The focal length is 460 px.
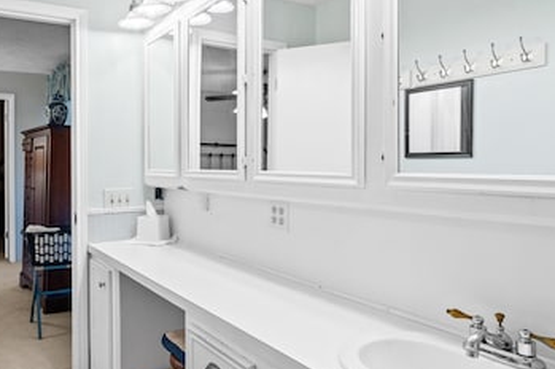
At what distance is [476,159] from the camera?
1195 mm

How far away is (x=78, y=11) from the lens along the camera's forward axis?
2.46 meters

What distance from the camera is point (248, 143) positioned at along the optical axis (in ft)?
6.13

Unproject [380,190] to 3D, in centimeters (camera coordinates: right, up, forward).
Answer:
(28, -1, 136)

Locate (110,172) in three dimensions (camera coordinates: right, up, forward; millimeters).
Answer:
(-1008, 71, 2640)

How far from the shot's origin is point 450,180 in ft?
3.94

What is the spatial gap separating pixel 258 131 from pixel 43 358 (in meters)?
2.21

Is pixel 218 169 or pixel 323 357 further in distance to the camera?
pixel 218 169

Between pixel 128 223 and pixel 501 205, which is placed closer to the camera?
pixel 501 205

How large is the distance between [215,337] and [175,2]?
1.61 meters

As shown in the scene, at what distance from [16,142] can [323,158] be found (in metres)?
5.13

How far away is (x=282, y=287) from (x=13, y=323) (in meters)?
2.77

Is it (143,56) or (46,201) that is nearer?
(143,56)

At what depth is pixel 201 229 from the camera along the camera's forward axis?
2408 millimetres

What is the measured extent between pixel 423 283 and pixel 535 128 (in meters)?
0.52

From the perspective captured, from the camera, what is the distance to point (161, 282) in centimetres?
175

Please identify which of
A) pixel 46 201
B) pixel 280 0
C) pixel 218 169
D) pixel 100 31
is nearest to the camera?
pixel 280 0

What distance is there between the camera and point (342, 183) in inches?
57.4

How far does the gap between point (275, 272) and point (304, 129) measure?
0.61 m

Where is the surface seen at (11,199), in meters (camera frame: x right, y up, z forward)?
(-3.44, -0.20, 5.52)

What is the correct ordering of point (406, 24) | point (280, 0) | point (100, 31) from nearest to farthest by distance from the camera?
point (406, 24)
point (280, 0)
point (100, 31)

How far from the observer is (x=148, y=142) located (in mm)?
2698

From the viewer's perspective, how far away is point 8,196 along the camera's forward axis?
18.1 feet
